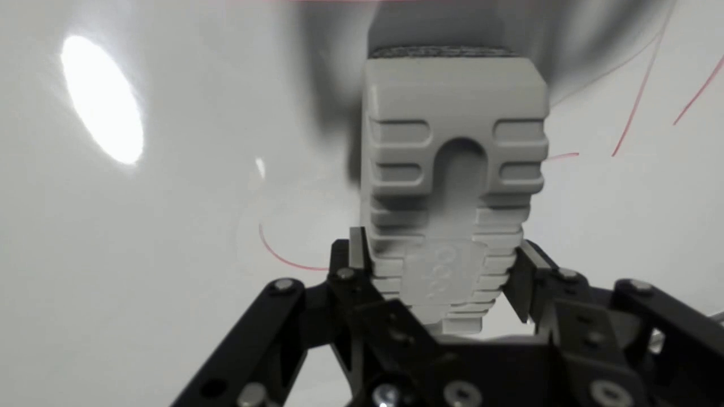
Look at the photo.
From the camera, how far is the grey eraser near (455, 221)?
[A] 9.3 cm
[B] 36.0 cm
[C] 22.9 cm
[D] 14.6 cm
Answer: D
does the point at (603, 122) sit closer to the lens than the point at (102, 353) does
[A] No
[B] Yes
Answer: B
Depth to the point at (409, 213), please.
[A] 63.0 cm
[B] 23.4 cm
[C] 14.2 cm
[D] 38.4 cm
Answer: C
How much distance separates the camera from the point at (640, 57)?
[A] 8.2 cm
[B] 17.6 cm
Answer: B
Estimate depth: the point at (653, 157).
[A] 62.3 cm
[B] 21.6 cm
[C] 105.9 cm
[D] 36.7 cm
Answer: B
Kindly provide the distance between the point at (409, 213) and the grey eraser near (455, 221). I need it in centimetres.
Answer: 1.7 cm
